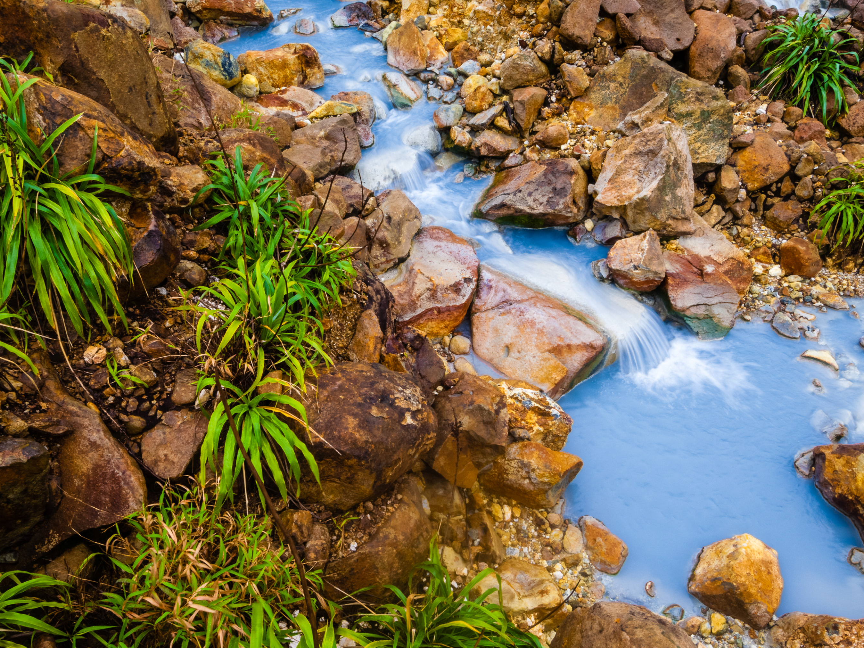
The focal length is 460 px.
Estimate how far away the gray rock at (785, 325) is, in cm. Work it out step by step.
Opposite edges: (774, 316), (798, 338)
True size ≈ 38.5 cm
Size in pixels = √((798 - 774)² + (338 - 316)²) = 33 px
Distance from the camera = focal length · true size / size in pixels = 460 · 38.5 / 33 = 536.7 cm
